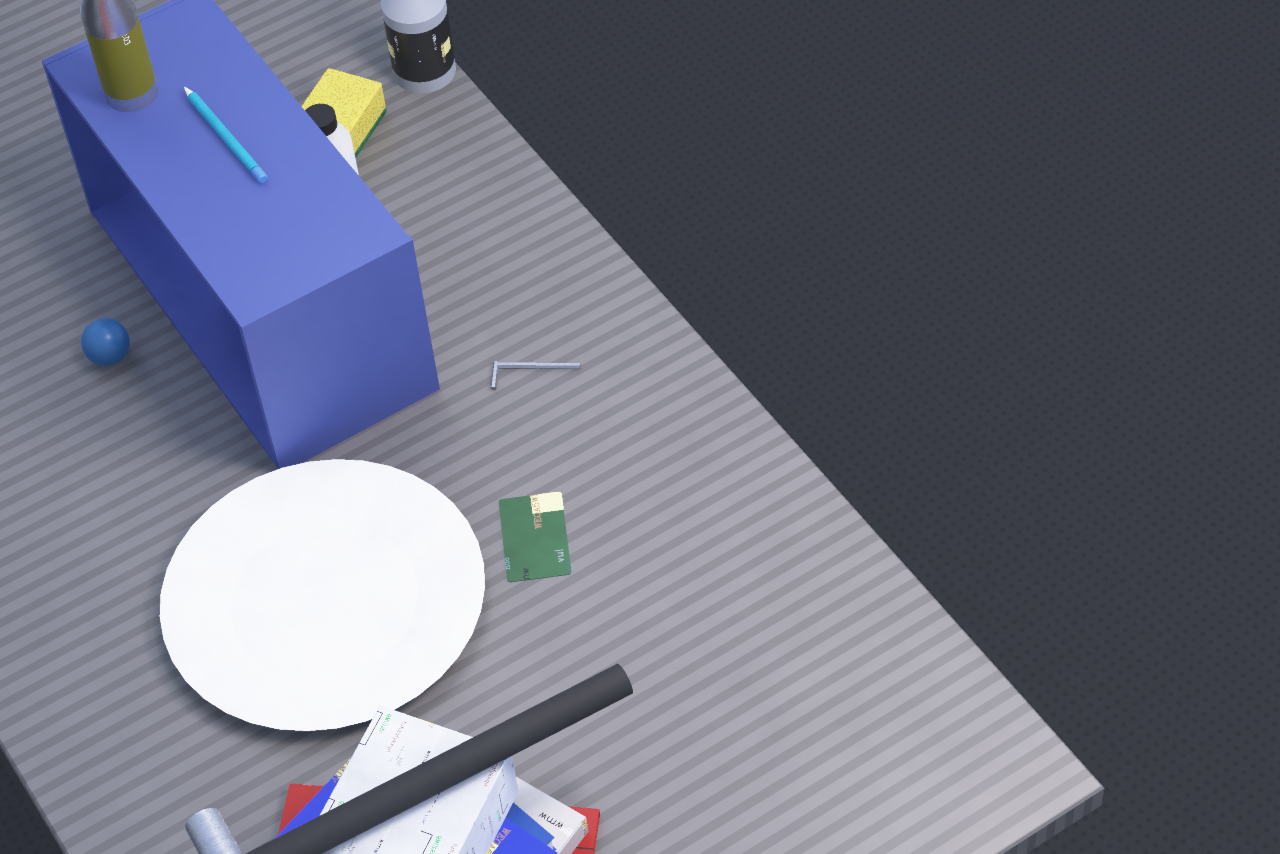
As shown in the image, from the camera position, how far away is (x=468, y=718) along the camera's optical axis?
2.146 metres

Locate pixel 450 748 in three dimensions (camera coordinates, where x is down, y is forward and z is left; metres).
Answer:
(0.235, 1.960, 0.139)

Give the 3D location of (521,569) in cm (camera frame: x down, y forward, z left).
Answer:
(11.9, 223.1, 9.9)

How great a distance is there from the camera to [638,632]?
218.7 centimetres

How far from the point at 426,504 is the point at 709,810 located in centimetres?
37.5

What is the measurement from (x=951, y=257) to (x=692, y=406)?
4.240 ft

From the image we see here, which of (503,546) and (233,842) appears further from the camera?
(503,546)

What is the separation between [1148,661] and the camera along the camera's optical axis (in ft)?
10.339

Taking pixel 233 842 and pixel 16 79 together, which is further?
pixel 16 79

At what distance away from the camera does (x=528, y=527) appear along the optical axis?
2.256m

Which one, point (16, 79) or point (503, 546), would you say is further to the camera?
point (16, 79)

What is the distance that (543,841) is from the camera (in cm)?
201.6

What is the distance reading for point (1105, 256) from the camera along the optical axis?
3535mm

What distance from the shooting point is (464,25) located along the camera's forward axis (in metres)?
3.866

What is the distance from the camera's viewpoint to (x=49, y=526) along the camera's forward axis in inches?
89.96

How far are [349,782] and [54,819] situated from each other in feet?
0.993

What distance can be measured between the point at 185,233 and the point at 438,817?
57.6 centimetres

